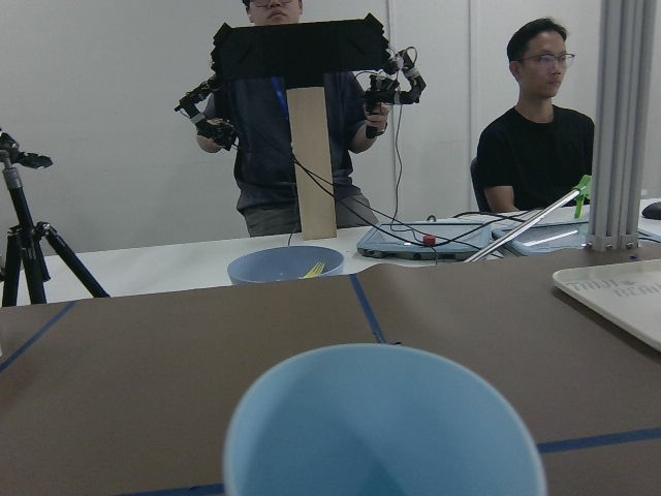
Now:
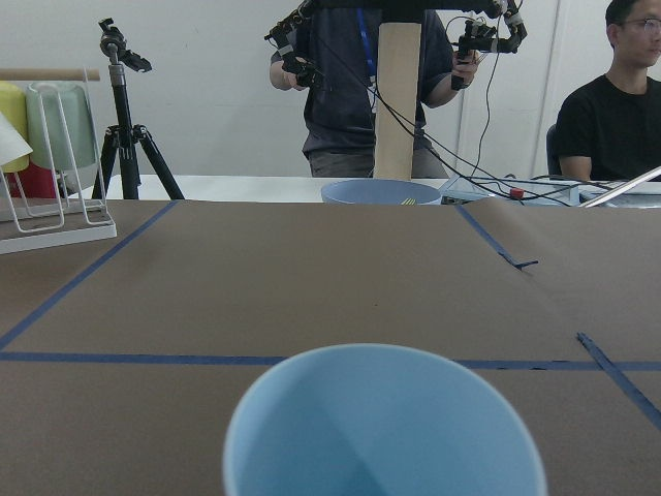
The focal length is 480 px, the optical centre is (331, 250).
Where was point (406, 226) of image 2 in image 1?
[295, 308]
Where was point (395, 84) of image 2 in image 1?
[306, 145]
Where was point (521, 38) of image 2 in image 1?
[421, 89]
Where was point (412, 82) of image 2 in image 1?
[324, 140]
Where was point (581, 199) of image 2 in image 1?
[493, 238]
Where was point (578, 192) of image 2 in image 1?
[490, 230]
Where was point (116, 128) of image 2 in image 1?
[16, 229]
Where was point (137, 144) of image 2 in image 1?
[42, 240]
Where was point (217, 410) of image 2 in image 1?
out of view
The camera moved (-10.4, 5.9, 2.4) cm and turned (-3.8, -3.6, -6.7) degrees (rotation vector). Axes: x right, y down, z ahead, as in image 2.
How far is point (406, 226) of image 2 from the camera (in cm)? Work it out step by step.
In image 1: (295, 308)
Lens distortion: small
Without the rotation = (295, 308) rotated by (3.8, 3.6, 6.7) degrees = (321, 273)
Parallax in x = 321 - 406 = -85 px
Pixels from centre = 321 - 331 = -10 px
Depth = (focal length * move right - pixels from centre * move ahead) / parallax = (480 * (-10.4) - (-10) * 2.4) / (-85) = (-4992 - (-24)) / (-85) = -4968 / (-85) = 58.4 cm
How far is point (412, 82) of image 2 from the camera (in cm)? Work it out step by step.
In image 1: (324, 140)
Lens distortion: small
Without the rotation = (324, 140) rotated by (3.8, 3.6, 6.7) degrees = (369, 107)
Parallax in x = 369 - 412 = -43 px
Pixels from centre = 369 - 331 = 38 px
Depth = (focal length * move right - pixels from centre * move ahead) / parallax = (480 * (-10.4) - 38 * 2.4) / (-43) = (-4992 - 91.2) / (-43) = -5083.2 / (-43) = 118.2 cm
